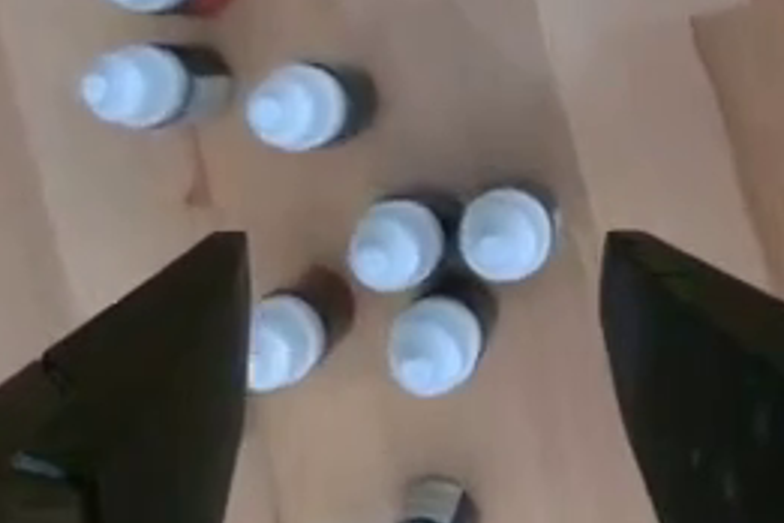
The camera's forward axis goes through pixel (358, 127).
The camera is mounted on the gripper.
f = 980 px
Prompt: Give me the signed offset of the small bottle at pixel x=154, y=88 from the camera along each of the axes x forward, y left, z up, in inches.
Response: (8.1, 1.6, 0.2)

